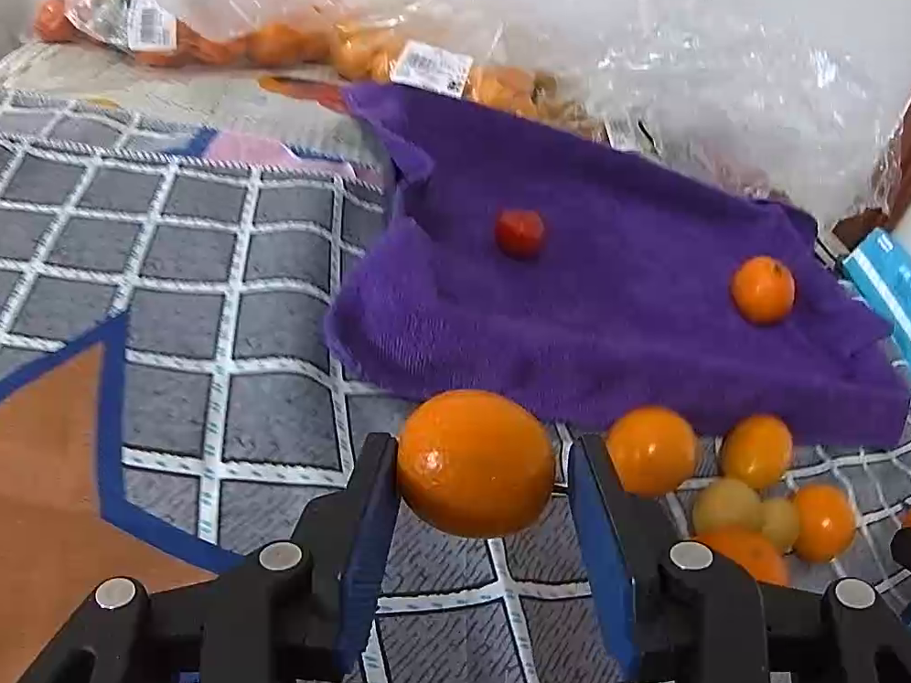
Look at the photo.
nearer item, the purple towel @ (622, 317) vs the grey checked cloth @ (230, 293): The grey checked cloth
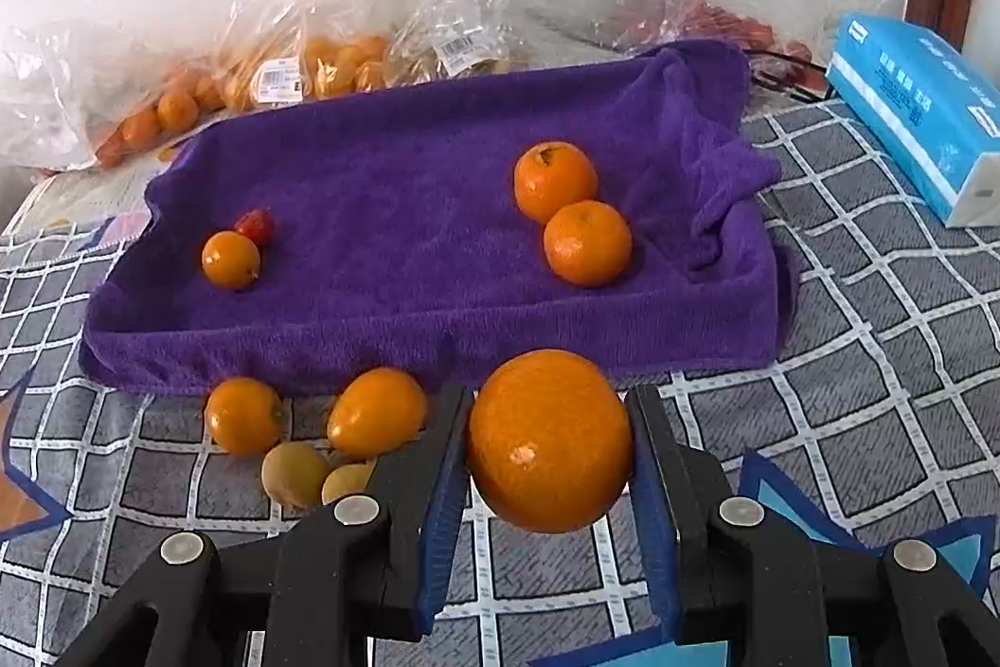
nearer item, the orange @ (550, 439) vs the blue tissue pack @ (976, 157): The orange
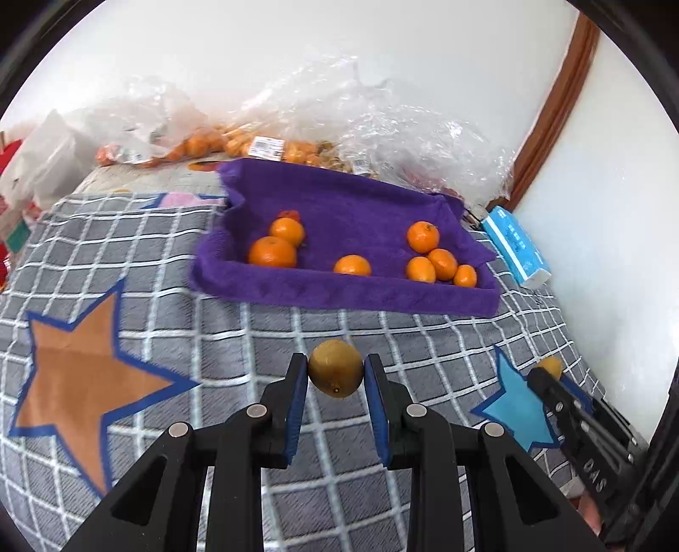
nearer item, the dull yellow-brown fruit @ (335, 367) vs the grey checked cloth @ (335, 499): The dull yellow-brown fruit
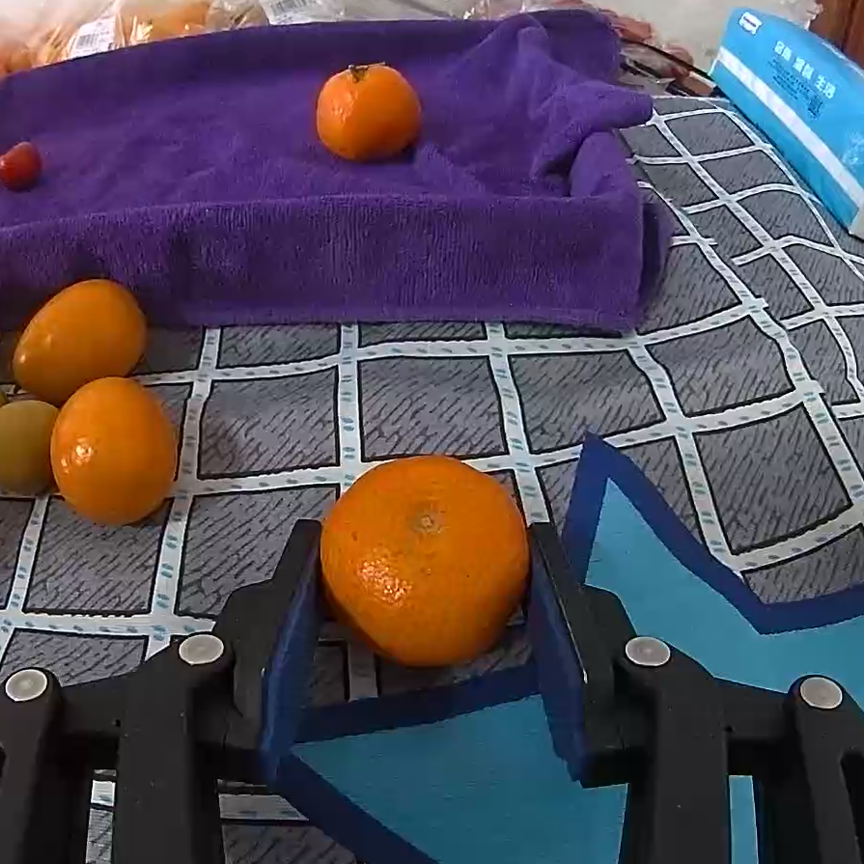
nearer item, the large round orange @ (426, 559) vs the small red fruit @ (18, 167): The large round orange
